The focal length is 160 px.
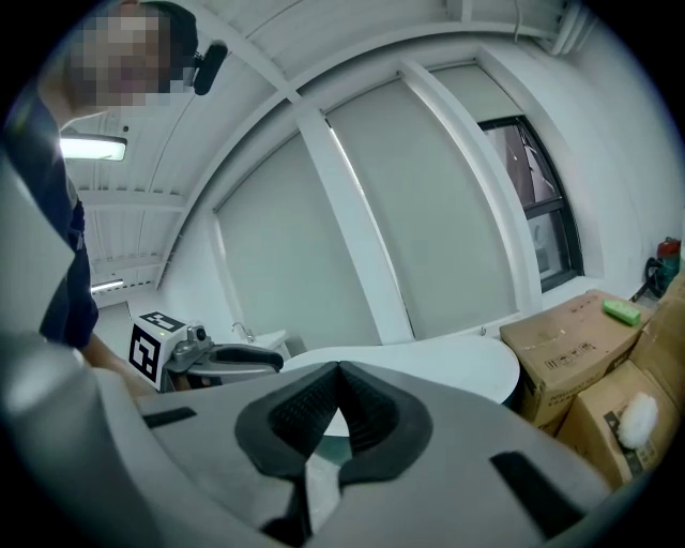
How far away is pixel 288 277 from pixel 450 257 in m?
1.249

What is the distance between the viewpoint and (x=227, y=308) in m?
1.588

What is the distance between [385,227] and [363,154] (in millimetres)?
583

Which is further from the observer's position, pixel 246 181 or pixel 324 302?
pixel 246 181

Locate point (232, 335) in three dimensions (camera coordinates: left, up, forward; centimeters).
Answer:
(129.5, -66.2, 163.5)

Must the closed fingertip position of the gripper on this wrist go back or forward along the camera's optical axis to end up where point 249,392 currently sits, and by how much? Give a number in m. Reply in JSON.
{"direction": "back", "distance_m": 0.047}

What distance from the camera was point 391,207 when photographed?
3.302ft

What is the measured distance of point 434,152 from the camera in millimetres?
846

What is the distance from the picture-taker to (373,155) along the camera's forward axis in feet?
3.252

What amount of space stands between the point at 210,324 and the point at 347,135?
268.6cm

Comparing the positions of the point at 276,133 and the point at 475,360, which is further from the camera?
the point at 276,133

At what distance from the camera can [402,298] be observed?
105.1 cm

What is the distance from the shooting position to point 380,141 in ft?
3.133

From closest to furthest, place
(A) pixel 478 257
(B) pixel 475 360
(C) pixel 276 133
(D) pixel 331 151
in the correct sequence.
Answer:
(B) pixel 475 360 → (A) pixel 478 257 → (D) pixel 331 151 → (C) pixel 276 133

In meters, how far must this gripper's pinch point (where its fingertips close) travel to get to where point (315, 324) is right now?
1.302

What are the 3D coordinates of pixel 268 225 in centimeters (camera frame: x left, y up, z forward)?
(69.8, 50.0, 138.8)

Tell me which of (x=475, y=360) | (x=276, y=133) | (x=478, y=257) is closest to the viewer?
(x=475, y=360)

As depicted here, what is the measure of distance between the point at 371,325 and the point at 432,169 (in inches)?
46.21

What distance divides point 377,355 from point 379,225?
860 millimetres

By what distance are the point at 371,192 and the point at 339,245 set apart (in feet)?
1.456

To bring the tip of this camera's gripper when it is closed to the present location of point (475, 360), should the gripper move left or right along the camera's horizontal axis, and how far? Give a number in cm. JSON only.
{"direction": "right", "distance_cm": 72.0}

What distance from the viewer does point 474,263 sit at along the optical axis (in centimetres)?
86.5

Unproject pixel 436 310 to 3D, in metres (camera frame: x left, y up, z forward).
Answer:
(-0.619, -0.212, 0.987)

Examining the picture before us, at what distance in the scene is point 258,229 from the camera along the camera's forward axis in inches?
56.50

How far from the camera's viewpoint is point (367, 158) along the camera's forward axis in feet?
3.309

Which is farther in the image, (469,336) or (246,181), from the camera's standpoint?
(246,181)

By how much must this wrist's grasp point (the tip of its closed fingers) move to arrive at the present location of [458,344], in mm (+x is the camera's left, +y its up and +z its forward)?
(-656, -313, 659)
